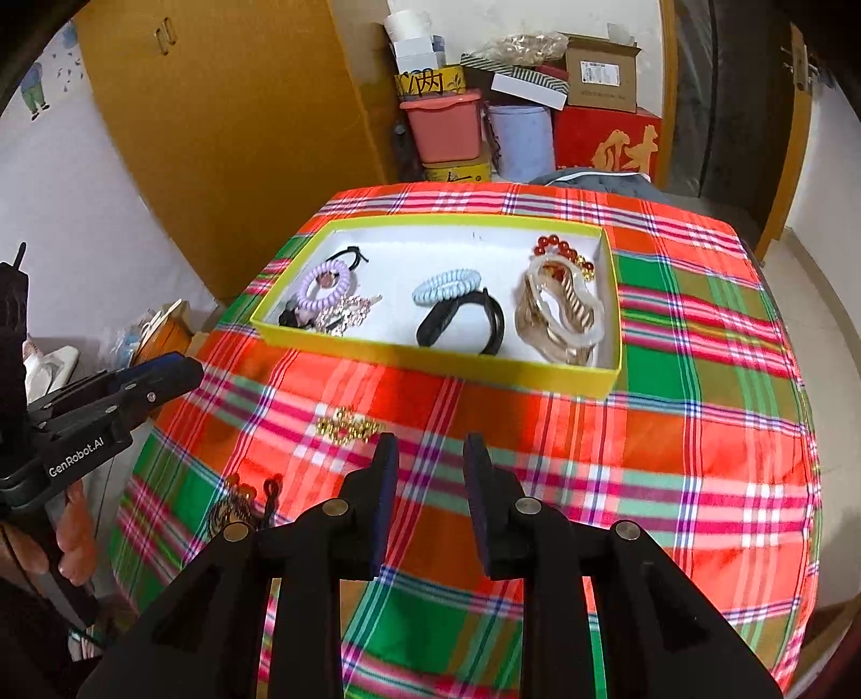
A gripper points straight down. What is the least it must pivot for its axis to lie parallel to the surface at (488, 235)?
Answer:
13°.
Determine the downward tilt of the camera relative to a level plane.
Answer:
51°.
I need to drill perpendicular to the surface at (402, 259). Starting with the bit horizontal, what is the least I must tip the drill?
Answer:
90°.
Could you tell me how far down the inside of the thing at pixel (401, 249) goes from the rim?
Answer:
29 millimeters.
